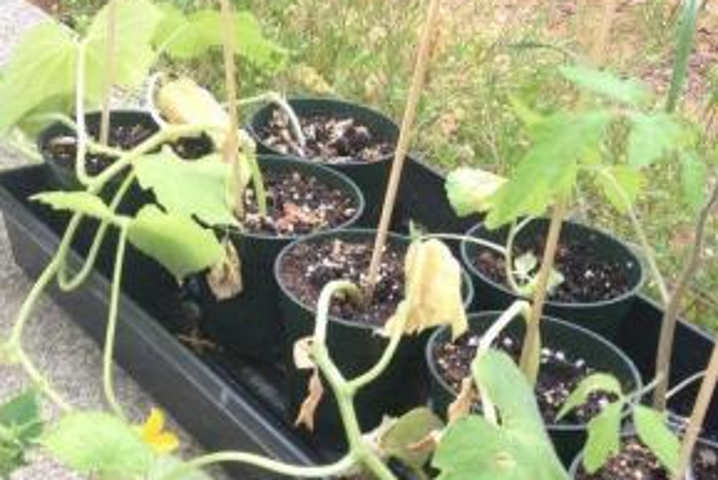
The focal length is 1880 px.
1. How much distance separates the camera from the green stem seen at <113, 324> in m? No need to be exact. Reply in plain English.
I'd estimate 1.03m.
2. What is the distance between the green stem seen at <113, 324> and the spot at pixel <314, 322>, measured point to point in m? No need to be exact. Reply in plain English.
0.11m
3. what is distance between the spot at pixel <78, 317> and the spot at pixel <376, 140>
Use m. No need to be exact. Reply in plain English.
Somewhere around 0.24m.
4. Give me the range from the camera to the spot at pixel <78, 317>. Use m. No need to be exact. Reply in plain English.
Depth: 1.18m.
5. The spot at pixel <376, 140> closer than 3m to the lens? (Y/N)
Y.
